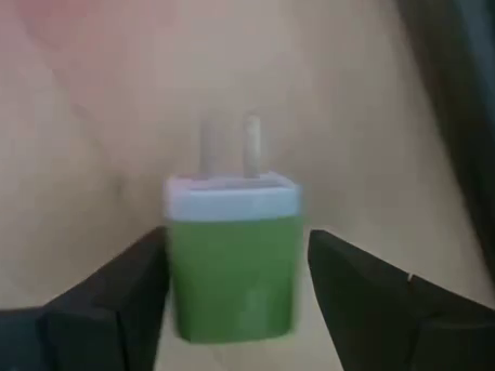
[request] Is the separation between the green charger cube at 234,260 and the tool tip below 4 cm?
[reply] yes
